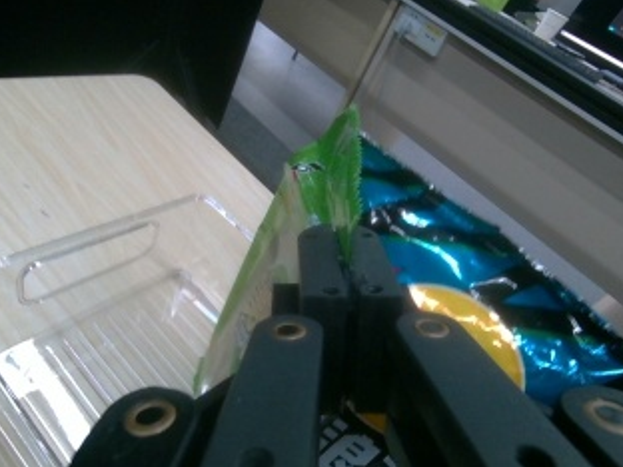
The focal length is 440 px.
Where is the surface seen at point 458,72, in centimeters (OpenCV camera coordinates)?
(45.5, -50.0, 136.2)

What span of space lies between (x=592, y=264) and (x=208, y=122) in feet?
4.195

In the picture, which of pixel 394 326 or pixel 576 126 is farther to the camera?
pixel 576 126

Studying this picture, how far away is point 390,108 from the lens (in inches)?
61.07

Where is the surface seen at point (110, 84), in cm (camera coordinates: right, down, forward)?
(-22.6, -16.7, 47.7)

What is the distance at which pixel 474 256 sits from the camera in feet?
0.486

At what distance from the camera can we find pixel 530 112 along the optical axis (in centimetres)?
128.0

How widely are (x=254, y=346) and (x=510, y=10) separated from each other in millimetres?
1917

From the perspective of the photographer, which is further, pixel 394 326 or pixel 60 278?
pixel 60 278

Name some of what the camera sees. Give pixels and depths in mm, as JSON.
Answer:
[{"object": "blue foil packet", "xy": [472, 262], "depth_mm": 147}]

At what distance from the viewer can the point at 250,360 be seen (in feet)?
0.203

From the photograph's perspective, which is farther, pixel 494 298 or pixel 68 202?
pixel 68 202

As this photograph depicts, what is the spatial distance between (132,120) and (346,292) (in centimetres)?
43.4

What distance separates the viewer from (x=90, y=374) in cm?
25.5

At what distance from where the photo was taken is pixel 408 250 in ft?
0.498

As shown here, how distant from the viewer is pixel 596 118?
0.795 m

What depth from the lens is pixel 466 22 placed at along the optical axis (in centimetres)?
90.9

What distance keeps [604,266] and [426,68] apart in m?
0.805
